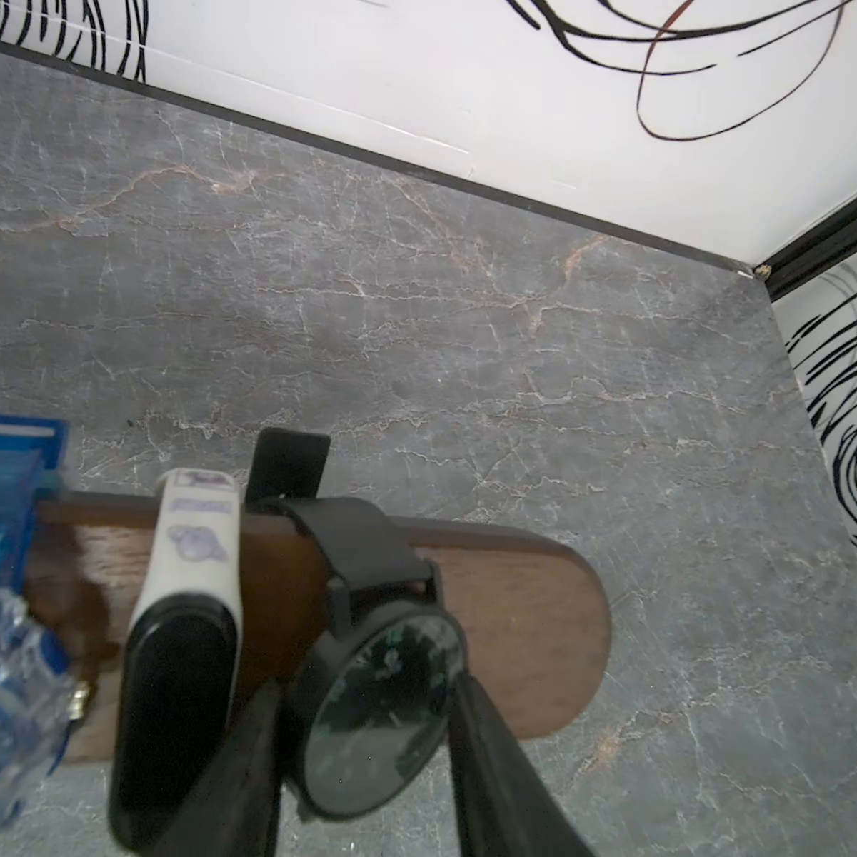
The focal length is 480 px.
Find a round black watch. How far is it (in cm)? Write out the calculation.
Location: (365, 706)
Opposite edges: (305, 659), (465, 644)
Size in pixels = √((465 − 305)² + (659 − 644)²) = 161 px
Physical size ≈ 3.0 cm
Depth = focal length × physical size / size in pixels = 480 × 3.0 / 161 = 8.9 cm
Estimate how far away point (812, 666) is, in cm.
32.4
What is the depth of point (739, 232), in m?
0.471
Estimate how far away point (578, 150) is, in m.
0.402
